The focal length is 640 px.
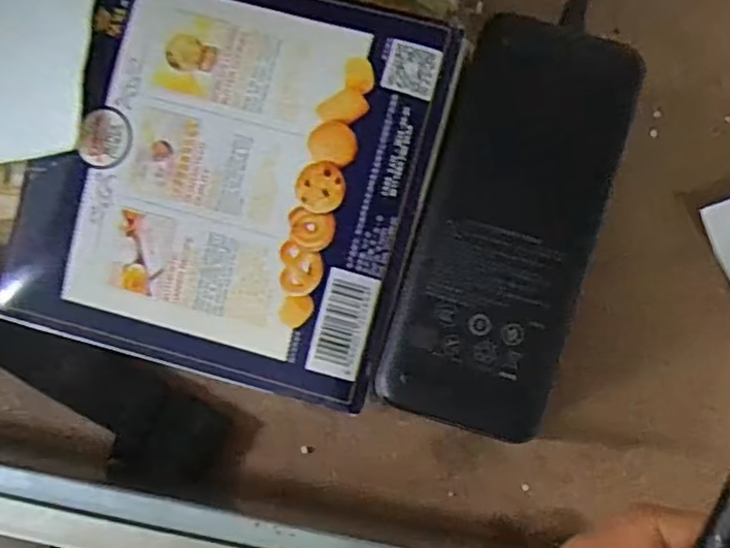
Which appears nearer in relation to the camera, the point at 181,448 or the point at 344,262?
the point at 344,262

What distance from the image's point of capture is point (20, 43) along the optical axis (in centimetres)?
24.6

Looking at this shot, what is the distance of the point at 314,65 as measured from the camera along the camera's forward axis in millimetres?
212

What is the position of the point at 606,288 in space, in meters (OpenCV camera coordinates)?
(0.093, 0.006, 0.237)

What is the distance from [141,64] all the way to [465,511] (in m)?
0.18

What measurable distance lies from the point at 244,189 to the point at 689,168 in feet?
0.55

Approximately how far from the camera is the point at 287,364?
0.20 meters

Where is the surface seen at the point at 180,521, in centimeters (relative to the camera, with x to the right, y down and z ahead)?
(-5.8, 8.0, 20.1)

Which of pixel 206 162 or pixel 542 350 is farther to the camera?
pixel 206 162

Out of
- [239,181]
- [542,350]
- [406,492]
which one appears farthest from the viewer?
[406,492]

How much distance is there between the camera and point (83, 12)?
230 mm

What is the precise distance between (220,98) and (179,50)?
0.066ft

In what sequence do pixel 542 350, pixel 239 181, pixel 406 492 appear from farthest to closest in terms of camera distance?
pixel 406 492 > pixel 239 181 > pixel 542 350

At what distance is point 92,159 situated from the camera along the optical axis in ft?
0.72

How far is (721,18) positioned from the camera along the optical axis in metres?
0.25

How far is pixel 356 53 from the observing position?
0.21 metres

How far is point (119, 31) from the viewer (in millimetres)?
227

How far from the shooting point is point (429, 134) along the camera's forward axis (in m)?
0.21

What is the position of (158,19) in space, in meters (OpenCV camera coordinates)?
(-0.061, -0.076, 0.224)

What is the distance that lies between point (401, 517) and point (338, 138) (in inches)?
5.36

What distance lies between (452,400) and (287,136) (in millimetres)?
95

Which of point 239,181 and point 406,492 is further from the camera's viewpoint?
point 406,492

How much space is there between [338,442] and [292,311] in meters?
0.07
